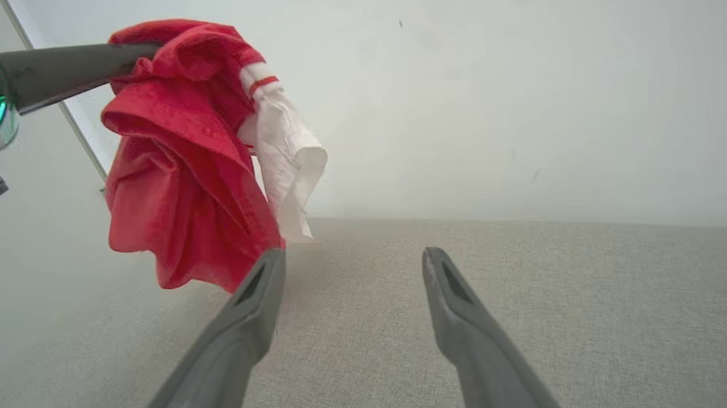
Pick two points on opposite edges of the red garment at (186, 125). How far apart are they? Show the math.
True size ≈ 17.7 cm
Edges: (178, 20), (198, 279)
Apparent size = √((198 - 178)² + (279 - 20)²) = 260 px
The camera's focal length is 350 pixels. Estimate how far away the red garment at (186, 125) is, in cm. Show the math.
Distance = focal length · true size / apparent size = 350 · 17.7 / 260 = 23.8 cm
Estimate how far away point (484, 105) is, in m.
0.502
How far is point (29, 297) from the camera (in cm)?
79.6
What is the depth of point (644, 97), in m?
0.421
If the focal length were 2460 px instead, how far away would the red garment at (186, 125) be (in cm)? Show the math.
Distance = focal length · true size / apparent size = 2460 · 17.7 / 260 = 167.5 cm
